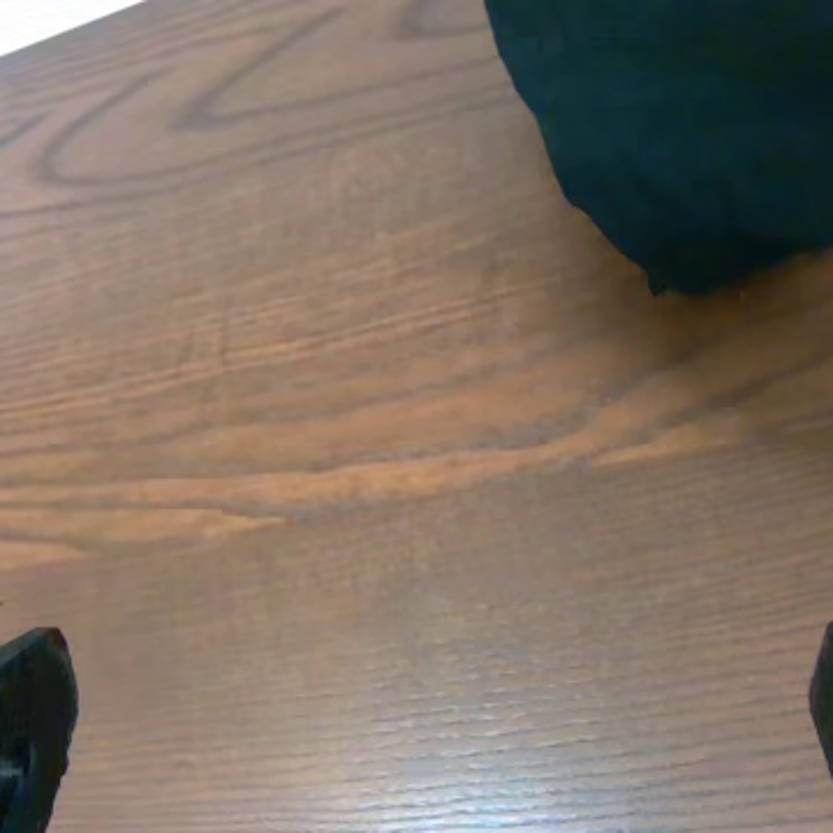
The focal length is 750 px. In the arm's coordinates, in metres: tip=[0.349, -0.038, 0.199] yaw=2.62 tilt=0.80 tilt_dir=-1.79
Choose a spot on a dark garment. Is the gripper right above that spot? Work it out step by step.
Dark garment: at (771, 126)
Where the gripper would land: (603, 675)
Error right in the picture ≈ 0.081 m
Error up in the picture ≈ 0.204 m
Picture right, in the arm's axes = (cos(yaw), sin(yaw)) = (cos(2.62), sin(2.62)) = (-0.867, 0.498)
Picture up, in the arm's axes = (-sin(yaw), cos(yaw)) = (-0.498, -0.867)
Move = error right × picture right + error up × picture up = 0.081 × (-0.867, 0.498) + 0.204 × (-0.498, -0.867) = (-0.172, -0.137) m
Target = tip + move = (0.349, -0.038) + (-0.172, -0.137) = (0.177, -0.175) m
Length of the move = √((-0.172)² + (-0.137)²) = 0.220 m
Lined up (within 0.02 m)? 0.220 ≥ 0.02, so no
